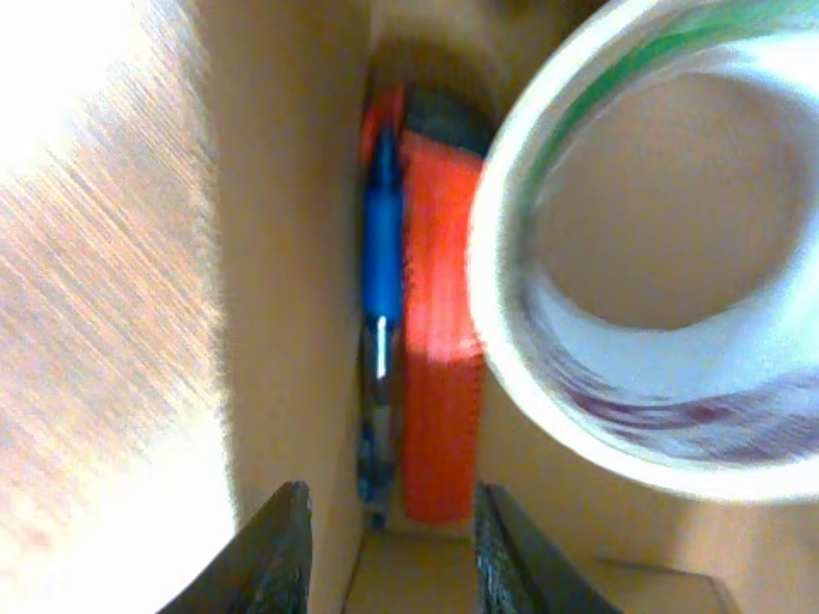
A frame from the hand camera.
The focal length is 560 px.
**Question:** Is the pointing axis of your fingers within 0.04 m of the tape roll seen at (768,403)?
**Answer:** No.

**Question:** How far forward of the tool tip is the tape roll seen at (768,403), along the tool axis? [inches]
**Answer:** About 1.2 in, forward only.

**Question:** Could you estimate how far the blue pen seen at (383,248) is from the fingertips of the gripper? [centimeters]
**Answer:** The fingertips are 8.3 cm from the blue pen seen at (383,248).

